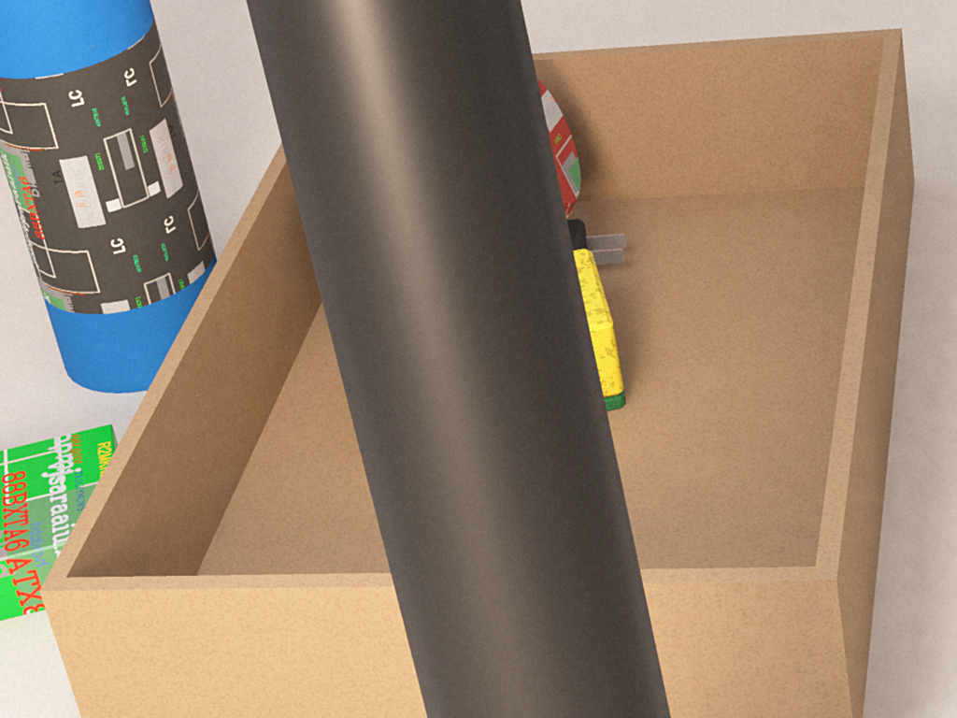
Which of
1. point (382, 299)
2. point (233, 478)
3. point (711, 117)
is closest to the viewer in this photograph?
point (382, 299)

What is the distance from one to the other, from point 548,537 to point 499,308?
48 mm

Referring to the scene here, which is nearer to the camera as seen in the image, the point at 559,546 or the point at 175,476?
the point at 559,546

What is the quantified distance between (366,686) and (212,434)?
0.579ft

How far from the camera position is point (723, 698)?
77.7 centimetres

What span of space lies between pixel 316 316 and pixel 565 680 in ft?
1.97

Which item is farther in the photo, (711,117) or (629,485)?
(711,117)

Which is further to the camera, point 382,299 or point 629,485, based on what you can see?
point 629,485

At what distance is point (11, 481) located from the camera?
0.96m

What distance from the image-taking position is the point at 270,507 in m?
0.96

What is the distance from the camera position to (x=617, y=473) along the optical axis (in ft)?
1.61

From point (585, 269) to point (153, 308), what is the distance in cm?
18.5

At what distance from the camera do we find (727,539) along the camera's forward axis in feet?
2.92

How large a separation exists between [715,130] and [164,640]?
39.8cm

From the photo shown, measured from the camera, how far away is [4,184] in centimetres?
124.5

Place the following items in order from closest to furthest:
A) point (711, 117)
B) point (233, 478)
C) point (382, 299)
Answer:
point (382, 299)
point (233, 478)
point (711, 117)

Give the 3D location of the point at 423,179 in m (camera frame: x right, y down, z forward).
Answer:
(-0.010, -0.032, 0.445)

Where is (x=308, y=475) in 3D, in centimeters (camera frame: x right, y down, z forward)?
(-6.7, 4.6, 97.0)

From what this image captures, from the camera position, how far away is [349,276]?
1.504 feet

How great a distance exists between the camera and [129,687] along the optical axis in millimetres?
825

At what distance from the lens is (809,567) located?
2.463 feet

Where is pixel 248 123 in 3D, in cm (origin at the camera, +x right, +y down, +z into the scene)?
(-11.7, -12.0, 125.7)

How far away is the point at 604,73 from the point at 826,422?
221mm
